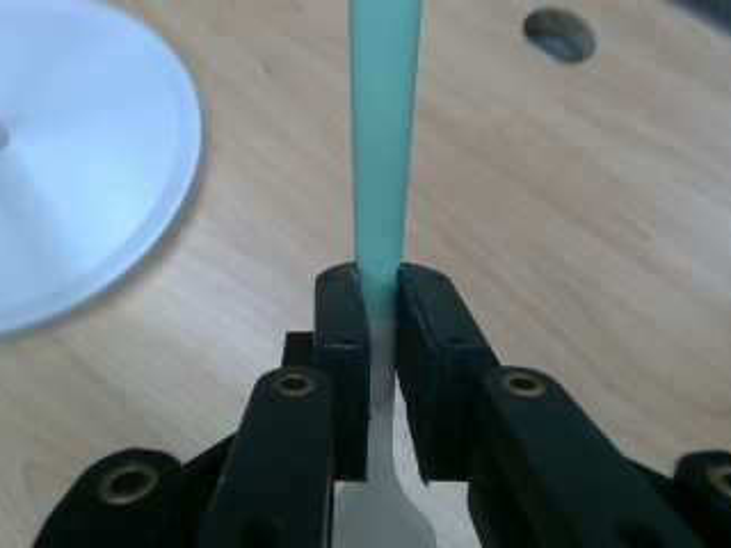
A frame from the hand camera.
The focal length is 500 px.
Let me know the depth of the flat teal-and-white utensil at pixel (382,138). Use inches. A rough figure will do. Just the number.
3
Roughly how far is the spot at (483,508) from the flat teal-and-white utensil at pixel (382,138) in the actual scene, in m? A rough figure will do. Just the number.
0.06
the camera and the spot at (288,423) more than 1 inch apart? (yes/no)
Yes
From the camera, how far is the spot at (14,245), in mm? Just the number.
220
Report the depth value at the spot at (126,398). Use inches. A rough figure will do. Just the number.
8
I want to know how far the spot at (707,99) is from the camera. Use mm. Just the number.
327
